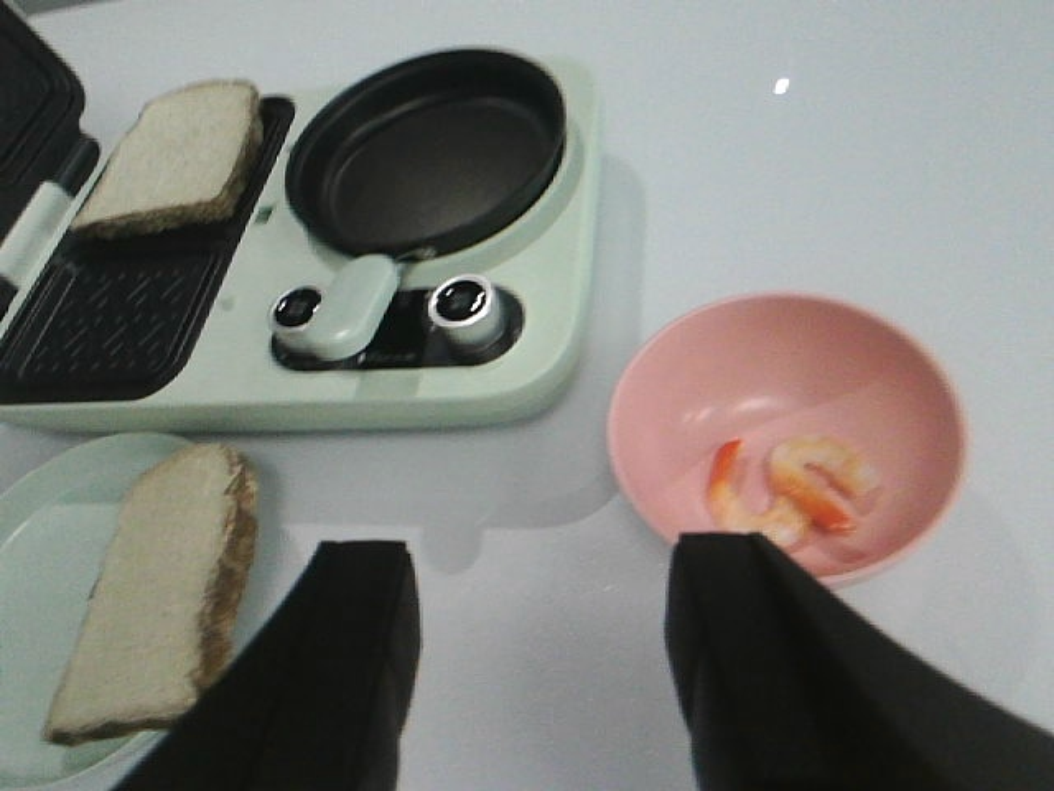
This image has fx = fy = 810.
the black pan @ (433, 152) vs the pink bowl @ (763, 369) nearer: The pink bowl.
the shrimp @ (814, 468) width across: 0.037 m.
est. distance the pink bowl @ (763, 369) to the slice @ (152, 650): 0.291 m.
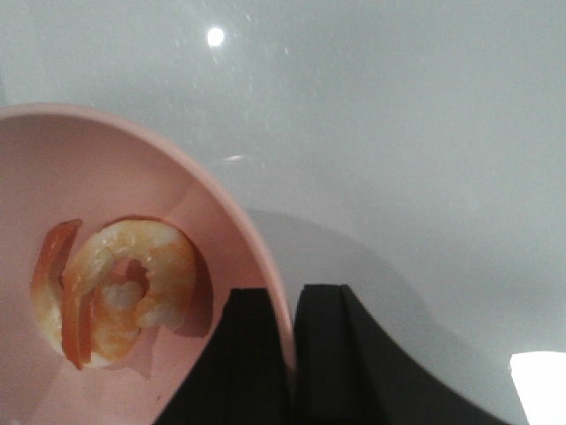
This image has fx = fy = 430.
est. distance the shrimp @ (103, 307) to the pink bowl @ (75, 161): 0.050 m.
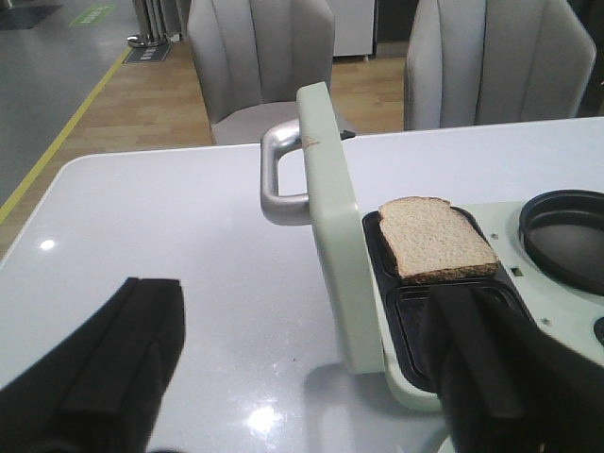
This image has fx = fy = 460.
est. distance the slice @ (435, 244) to the black pan @ (561, 221): 0.169 m.
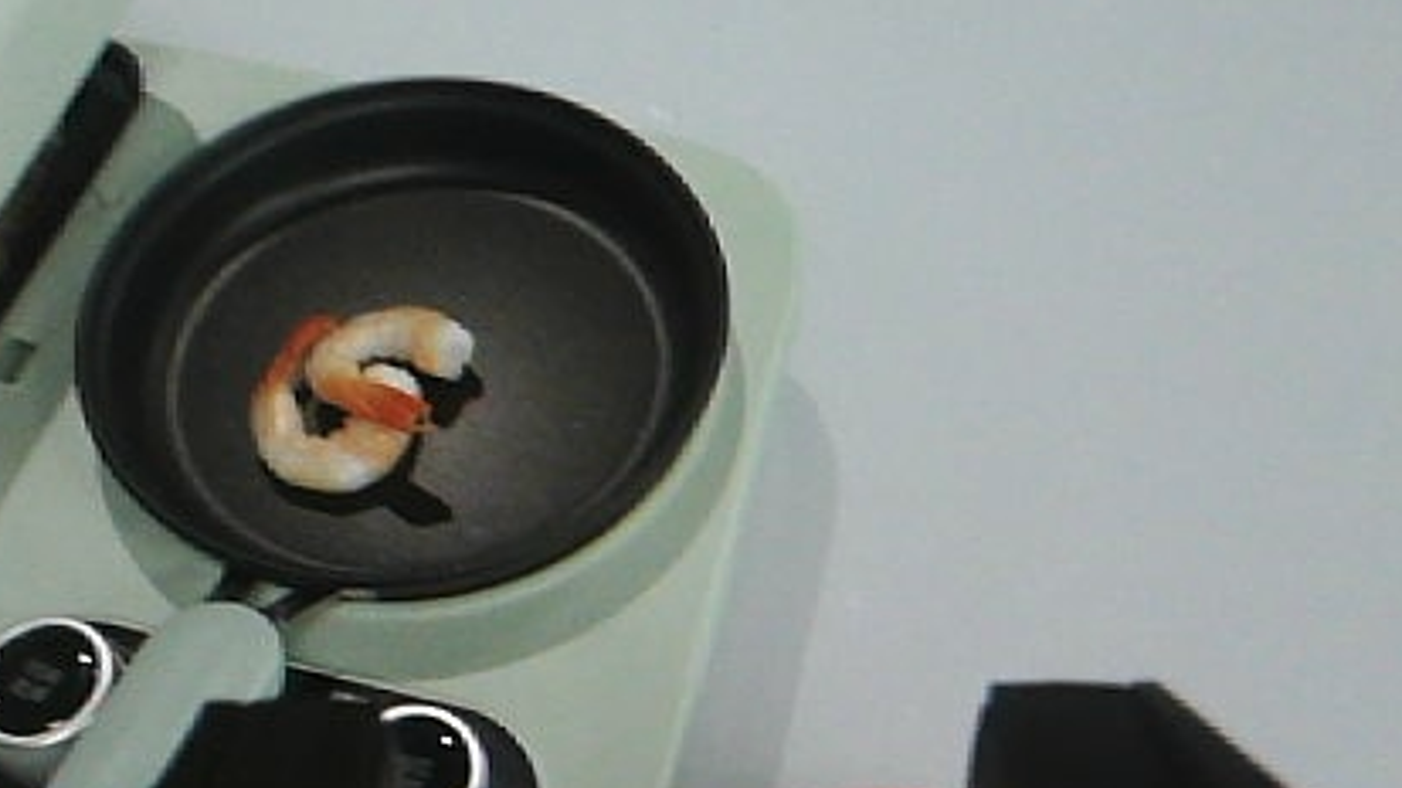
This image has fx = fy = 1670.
est. distance the black pan @ (500, 205) to the shrimp @ (402, 334): 0.062 m.
